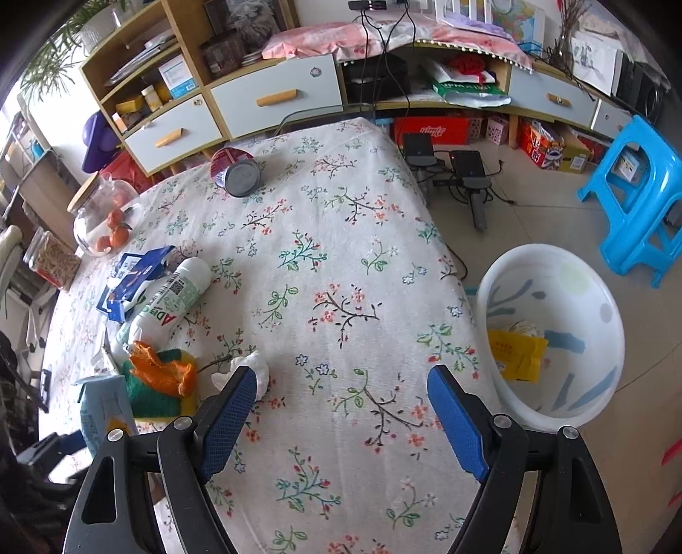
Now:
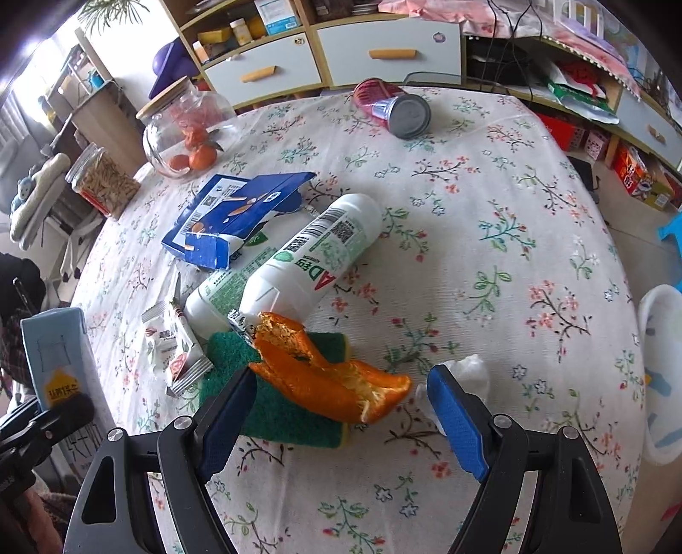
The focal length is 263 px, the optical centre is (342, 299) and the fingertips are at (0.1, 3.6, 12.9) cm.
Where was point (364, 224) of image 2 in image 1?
[192, 279]
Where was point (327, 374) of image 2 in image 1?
[162, 369]
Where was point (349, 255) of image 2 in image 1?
[182, 301]
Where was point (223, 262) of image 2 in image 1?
[123, 317]
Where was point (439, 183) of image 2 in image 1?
[258, 229]
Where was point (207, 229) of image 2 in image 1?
[116, 297]
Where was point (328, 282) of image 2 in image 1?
[170, 320]
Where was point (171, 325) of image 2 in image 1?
[107, 363]
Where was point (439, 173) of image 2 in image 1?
[260, 221]
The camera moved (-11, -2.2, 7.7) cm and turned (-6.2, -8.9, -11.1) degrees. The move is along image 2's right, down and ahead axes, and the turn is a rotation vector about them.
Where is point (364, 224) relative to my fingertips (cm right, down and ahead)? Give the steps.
Same point in image 1: (192, 279)
Lens distortion: too large to triangulate
Estimated depth ~ 15.2 cm
Right of the camera ~ 1.3 cm
Down from the camera ~ -4.5 cm
Offset = (right, down, depth) - fingertips = (1.3, -4.5, 15.2) - (0.1, 3.6, 12.9) = (1.2, -8.1, 2.3) cm
Would closing now pinch that exact spot? no
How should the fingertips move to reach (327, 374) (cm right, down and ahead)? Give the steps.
Same point in image 1: (162, 369)
Lens distortion: too large to triangulate
Estimated depth ~ 10.6 cm
Right of the camera = (x - centre x) * depth / focal length = (327 - 342) * 10.6 / 263 = -0.6 cm
Down from the camera = (y - centre y) * depth / focal length = (374 - 299) * 10.6 / 263 = 3.0 cm
Offset = (right, down, depth) - fingertips = (-0.6, 3.0, 10.6) - (0.1, 3.6, 12.9) = (-0.7, -0.6, -2.3) cm
Would closing now pinch that exact spot? maybe
